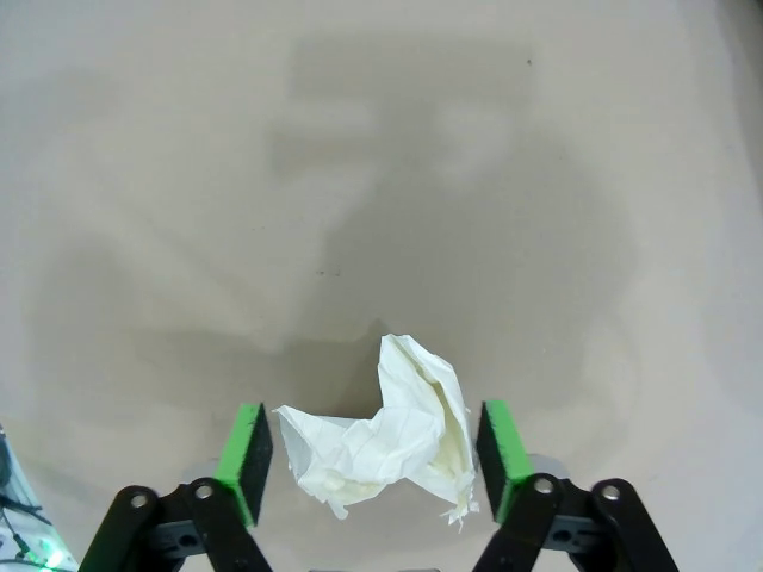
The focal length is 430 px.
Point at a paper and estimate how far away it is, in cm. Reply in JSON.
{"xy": [342, 459], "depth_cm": 11.6}
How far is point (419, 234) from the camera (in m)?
0.143
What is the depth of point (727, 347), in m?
0.158
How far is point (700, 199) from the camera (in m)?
0.137
